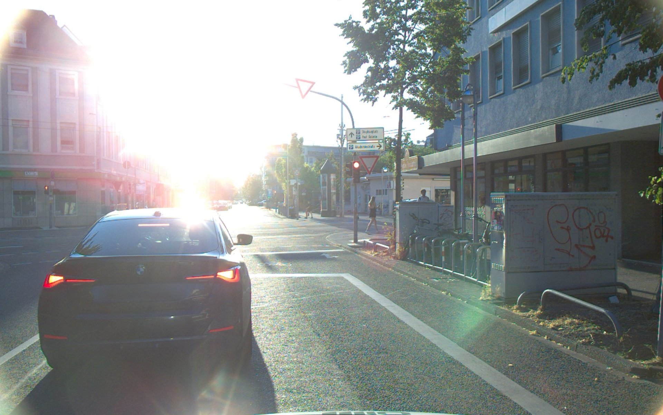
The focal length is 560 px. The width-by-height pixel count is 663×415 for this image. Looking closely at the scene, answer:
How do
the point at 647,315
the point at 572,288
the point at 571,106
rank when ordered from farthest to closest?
the point at 571,106 → the point at 572,288 → the point at 647,315

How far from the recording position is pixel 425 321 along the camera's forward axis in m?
7.46

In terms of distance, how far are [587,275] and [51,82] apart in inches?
1559

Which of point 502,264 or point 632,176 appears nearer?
point 502,264

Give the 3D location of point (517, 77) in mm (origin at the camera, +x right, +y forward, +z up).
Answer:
(6026, 18617, 4033)

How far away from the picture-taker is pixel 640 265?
1231cm

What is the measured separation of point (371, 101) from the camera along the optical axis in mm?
16134

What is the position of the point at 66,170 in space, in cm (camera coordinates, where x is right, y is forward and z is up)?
(-1915, 3953, 226)

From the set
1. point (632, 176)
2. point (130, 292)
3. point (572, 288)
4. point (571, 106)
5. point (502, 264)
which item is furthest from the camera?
point (571, 106)

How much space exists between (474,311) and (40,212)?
37.9 meters

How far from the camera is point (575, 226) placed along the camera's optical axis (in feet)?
29.6

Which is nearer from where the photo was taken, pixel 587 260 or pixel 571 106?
pixel 587 260

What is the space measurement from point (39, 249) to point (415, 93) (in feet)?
48.5

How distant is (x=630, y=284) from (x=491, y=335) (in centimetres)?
460

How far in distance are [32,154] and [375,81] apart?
102ft

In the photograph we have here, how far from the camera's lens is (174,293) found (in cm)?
462

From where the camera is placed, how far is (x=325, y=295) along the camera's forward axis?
9.58 meters

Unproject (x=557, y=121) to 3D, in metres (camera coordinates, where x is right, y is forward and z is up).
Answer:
(6.37, 16.12, 2.29)

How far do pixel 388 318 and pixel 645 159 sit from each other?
928 cm

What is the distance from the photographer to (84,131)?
40241 millimetres

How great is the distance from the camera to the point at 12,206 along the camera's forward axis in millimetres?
37745

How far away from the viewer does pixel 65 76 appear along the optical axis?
39698 mm

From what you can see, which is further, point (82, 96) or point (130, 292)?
point (82, 96)
